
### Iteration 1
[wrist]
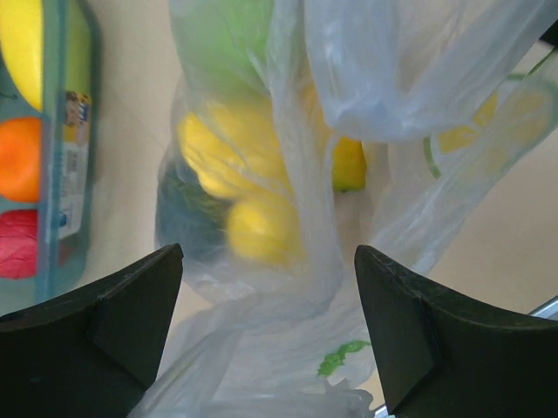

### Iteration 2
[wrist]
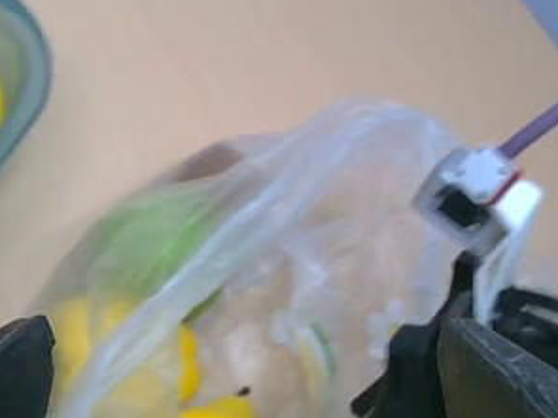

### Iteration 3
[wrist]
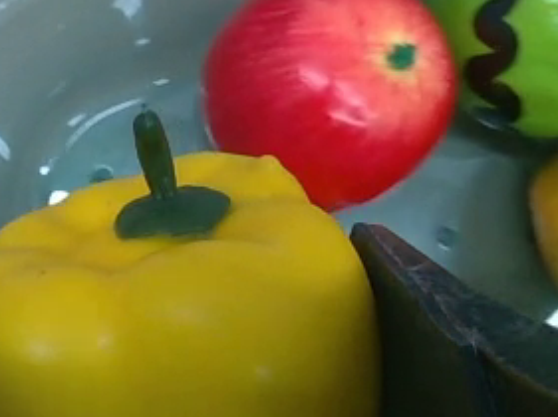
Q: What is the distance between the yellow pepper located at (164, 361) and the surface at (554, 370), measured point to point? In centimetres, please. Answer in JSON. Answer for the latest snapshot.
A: {"value_cm": 4.6}
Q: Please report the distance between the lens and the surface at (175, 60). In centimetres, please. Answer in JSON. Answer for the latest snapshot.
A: {"value_cm": 28.6}
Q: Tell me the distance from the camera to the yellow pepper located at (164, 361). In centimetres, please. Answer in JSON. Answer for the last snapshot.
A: {"value_cm": 10.0}
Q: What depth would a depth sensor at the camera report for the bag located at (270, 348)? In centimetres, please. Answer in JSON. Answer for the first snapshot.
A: {"value_cm": 33.5}
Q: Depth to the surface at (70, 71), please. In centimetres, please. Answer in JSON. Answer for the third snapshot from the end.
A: {"value_cm": 25.1}
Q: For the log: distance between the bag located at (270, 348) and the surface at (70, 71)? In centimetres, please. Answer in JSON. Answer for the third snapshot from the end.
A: {"value_cm": 29.3}
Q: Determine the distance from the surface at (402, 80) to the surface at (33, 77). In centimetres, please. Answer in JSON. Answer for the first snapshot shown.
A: {"value_cm": 28.9}
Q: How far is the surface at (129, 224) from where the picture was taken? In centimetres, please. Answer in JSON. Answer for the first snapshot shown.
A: {"value_cm": 34.0}
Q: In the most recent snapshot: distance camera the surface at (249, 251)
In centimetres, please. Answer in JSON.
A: {"value_cm": 11.2}
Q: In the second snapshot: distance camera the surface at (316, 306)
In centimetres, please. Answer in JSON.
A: {"value_cm": 52.6}
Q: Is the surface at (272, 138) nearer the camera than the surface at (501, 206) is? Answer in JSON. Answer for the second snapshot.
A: {"value": false}
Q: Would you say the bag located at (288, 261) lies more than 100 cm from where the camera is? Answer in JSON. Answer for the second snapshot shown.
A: {"value": false}
